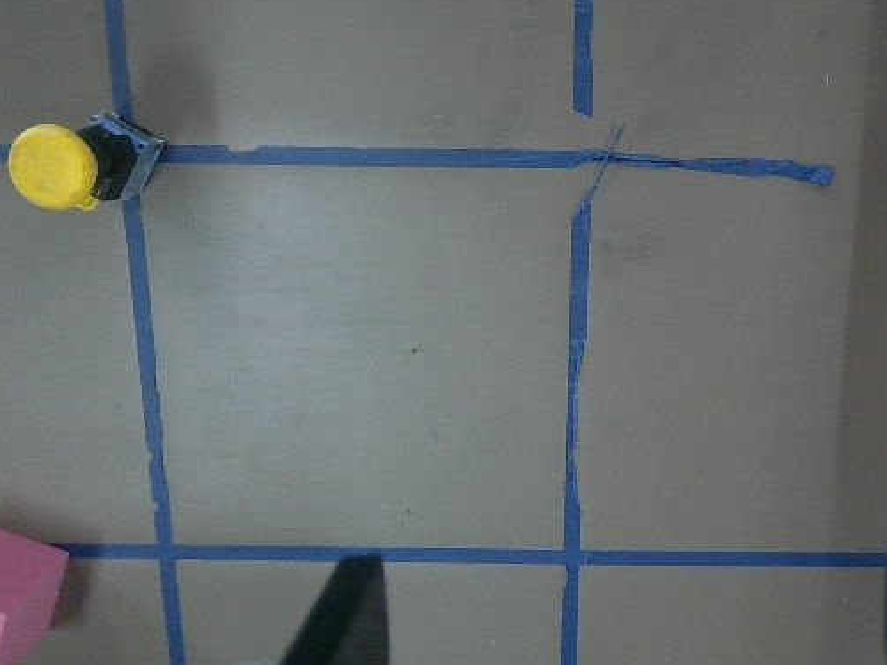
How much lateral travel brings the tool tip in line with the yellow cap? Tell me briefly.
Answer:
Estimate: 24.4cm to the left.
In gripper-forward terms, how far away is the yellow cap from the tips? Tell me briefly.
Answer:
Estimated 21.3cm.
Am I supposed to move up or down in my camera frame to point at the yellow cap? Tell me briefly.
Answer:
Up, in the camera frame.
